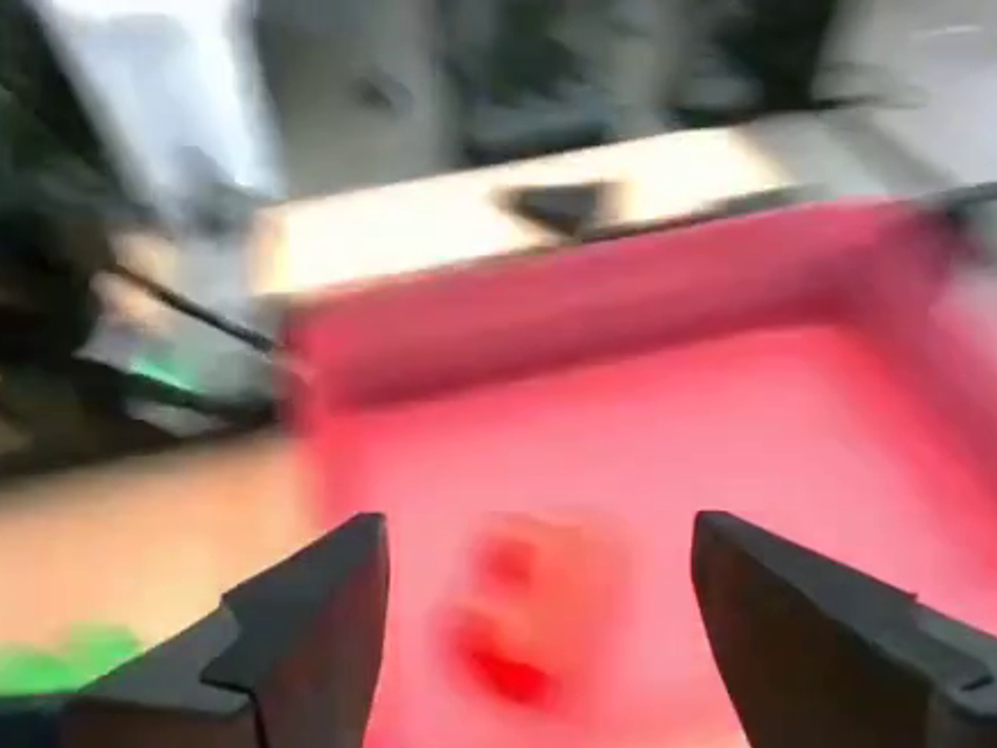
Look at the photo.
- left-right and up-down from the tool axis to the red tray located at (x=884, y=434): right 16.2 centimeters and down 6.1 centimeters
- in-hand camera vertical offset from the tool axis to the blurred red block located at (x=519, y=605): down 9.0 centimeters
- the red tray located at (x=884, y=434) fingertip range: 25.8 centimeters
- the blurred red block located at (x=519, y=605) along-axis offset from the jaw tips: 11.1 centimeters
